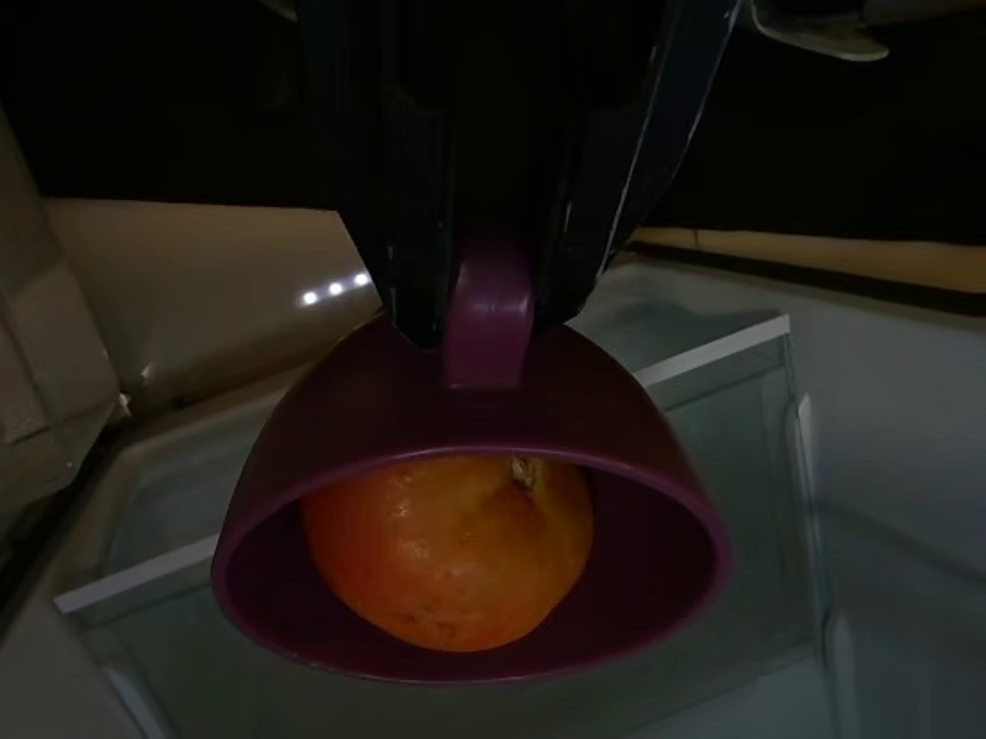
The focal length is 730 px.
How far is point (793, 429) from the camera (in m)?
0.423
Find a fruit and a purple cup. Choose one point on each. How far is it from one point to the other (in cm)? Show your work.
Fruit: at (456, 552), depth ≈ 11.0 cm
Purple cup: at (381, 404), depth ≈ 9.0 cm
Gap in the image plane ≈ 2.5 cm
Depth gap = 11.0 - 9.0 = 2.0 cm
Straight-line distance = √(gap in the image plane² + depth gap²) = √(2.5² + 2.0²) = 3.2 cm
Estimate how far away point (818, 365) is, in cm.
38.5
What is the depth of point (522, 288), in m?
0.078
